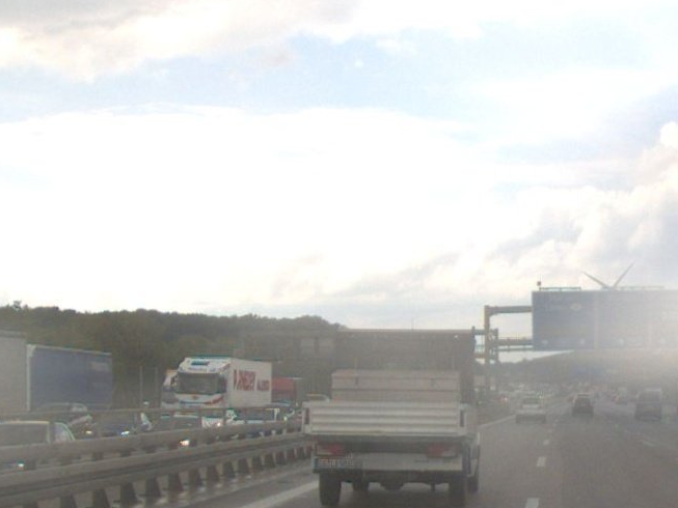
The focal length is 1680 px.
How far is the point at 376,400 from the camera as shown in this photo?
21.9m

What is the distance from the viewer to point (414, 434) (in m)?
19.8

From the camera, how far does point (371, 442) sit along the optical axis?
20.0 metres

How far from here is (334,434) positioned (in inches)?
786

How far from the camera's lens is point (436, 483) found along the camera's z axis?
20.8 metres

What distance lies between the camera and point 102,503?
20775mm

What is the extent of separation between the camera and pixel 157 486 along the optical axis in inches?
918

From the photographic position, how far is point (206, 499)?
74.0 ft
